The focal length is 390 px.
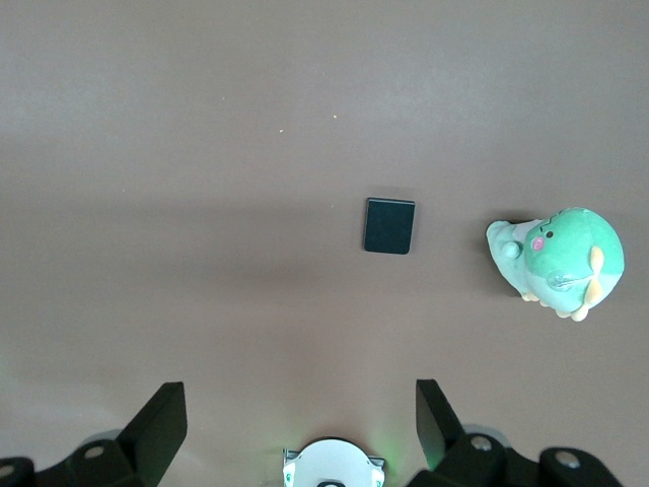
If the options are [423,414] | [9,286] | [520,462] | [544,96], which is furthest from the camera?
[9,286]

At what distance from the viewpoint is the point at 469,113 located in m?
0.566

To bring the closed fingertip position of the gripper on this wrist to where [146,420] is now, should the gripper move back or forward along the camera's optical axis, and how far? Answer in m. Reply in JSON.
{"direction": "back", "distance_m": 0.043}

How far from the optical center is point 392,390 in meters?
0.686

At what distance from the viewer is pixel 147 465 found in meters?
0.119

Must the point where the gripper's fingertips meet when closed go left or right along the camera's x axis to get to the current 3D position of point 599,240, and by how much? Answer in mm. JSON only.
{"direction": "right", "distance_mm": 312}

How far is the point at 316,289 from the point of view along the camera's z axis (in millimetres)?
649

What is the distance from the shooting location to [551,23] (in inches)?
20.89

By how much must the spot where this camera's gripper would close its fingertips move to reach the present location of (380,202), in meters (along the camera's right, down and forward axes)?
(0.092, -0.124, 0.432)

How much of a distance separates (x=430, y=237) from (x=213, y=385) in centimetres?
46.2

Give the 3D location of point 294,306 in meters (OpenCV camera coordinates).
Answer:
(-0.054, 0.104, 0.660)

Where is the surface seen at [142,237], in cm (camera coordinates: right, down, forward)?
(-30.5, -1.2, 64.6)

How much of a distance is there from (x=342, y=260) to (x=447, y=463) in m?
0.537

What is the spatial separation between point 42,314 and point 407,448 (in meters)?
0.703

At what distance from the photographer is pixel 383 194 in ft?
1.981

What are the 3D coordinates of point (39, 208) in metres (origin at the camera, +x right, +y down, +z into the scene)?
(-0.477, -0.061, 0.644)

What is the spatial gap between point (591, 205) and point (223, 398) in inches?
27.18

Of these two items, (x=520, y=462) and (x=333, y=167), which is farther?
(x=333, y=167)

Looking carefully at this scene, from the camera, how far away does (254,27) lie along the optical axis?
55.7 centimetres

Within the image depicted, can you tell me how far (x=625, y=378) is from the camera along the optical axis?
0.652 m

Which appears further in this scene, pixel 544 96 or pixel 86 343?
pixel 86 343

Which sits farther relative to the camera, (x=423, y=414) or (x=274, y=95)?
(x=274, y=95)

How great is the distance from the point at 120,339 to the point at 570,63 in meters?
0.840

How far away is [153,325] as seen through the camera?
2.250ft

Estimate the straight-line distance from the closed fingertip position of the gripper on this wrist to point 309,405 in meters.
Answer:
0.588

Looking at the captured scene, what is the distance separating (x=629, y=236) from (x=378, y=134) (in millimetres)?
414

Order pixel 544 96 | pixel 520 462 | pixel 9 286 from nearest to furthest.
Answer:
pixel 520 462, pixel 544 96, pixel 9 286
